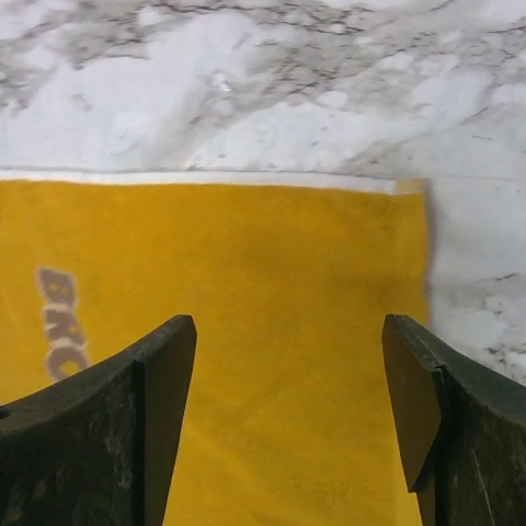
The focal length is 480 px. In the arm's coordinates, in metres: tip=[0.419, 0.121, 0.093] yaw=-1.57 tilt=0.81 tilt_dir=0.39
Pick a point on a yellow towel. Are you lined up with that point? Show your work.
Yellow towel: at (12, 276)
Spot straight below the gripper: (355, 284)
Gap right in the picture ≈ -0.220 m
Gap up in the picture ≈ -0.008 m
Picture right, in the arm's axes = (cos(yaw), sin(yaw)) = (cos(-1.57), sin(-1.57)) = (0.001, -1.000)
Picture up, in the arm's axes = (-sin(yaw), cos(yaw)) = (1.000, 0.001)
Move = gap right × picture right + gap up × picture up = -0.220 × (0.001, -1.000) + (-0.008) × (1.000, 0.001) = (-0.008, 0.220) m
New position = tip + move = (0.419, 0.121) + (-0.008, 0.220) = (0.411, 0.341) m
Distance to move = √((-0.008)² + 0.220²) = 0.220 m
Lined up (within 0.02 m)? 0.220 ≥ 0.02, so no
